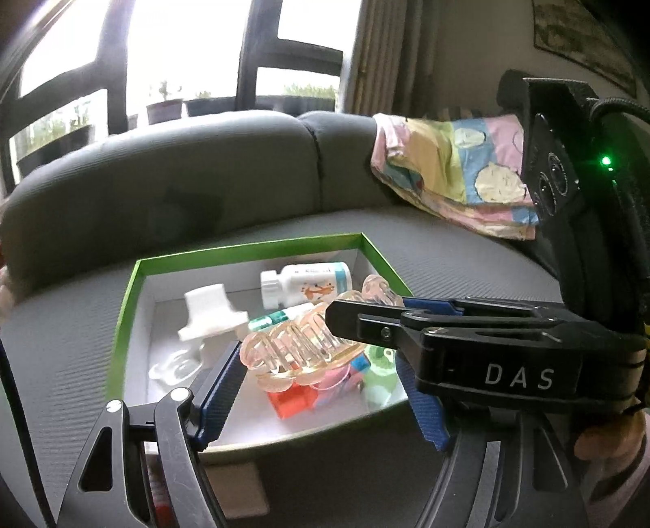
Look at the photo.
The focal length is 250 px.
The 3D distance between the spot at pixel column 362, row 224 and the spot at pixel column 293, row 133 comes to 0.247 m.
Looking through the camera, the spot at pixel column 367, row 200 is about 0.572 m away.
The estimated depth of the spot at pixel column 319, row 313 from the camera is 0.142 m.
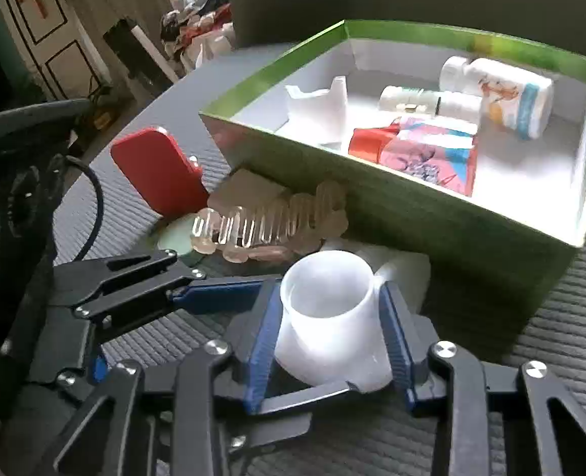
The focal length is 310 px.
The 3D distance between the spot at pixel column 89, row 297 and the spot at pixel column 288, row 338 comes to 0.095 m.
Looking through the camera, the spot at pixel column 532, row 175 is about 0.171 m away.
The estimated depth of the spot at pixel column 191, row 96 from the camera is 0.457 m.
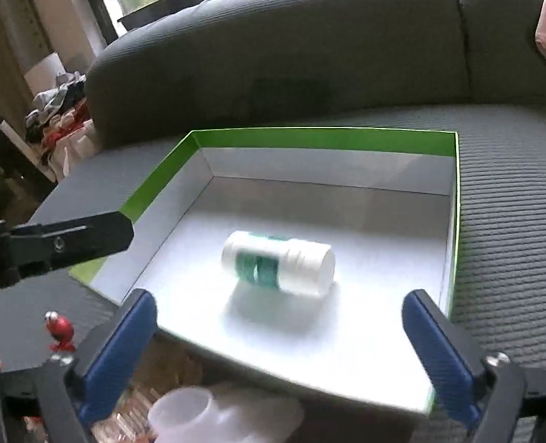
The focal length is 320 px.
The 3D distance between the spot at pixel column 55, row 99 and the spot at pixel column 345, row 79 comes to 0.702 m.
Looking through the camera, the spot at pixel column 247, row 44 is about 0.455 m away.
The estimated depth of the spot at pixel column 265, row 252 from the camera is 0.222 m.
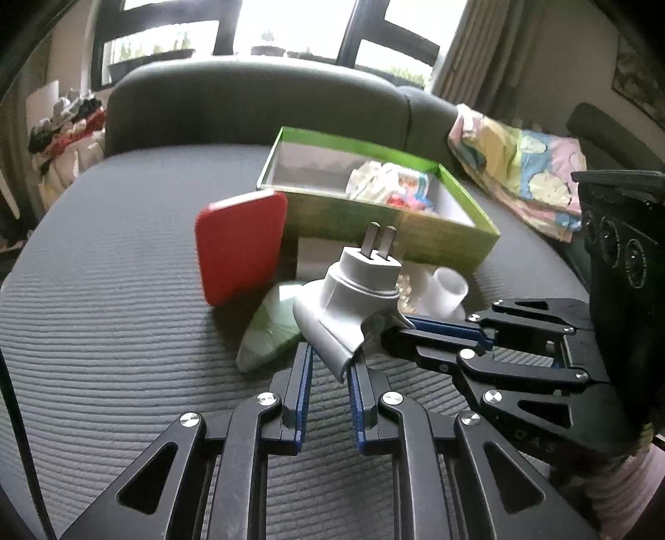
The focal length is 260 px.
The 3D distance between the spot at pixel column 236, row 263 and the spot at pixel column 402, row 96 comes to 0.672 m.
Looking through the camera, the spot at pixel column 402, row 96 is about 0.544 m away.
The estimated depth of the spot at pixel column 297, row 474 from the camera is 0.124 m.
